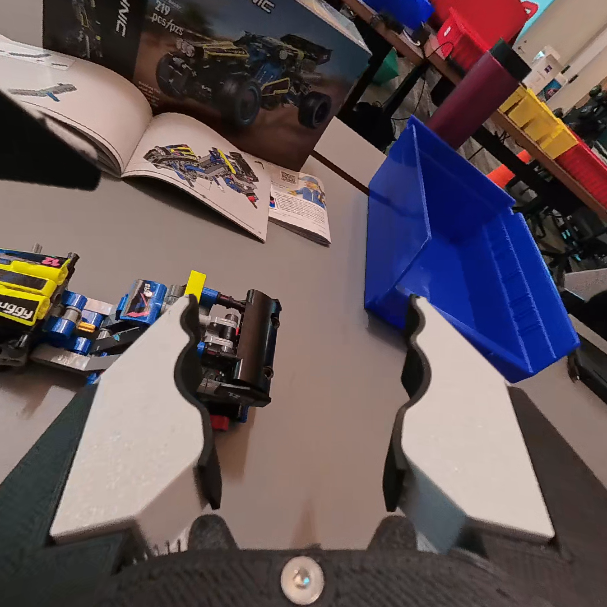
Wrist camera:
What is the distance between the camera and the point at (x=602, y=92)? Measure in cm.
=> 187.7 centimetres
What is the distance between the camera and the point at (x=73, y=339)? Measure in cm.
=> 19.3 centimetres
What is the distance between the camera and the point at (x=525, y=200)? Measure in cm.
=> 454.0 centimetres
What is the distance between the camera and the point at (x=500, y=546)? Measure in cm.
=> 5.5 centimetres
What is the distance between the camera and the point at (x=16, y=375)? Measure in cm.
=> 18.5 centimetres
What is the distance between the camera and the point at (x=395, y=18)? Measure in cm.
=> 144.7 centimetres
